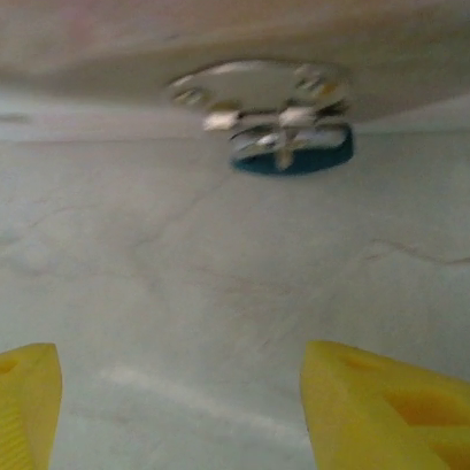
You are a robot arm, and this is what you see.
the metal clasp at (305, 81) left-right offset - 0.7 inches to the right
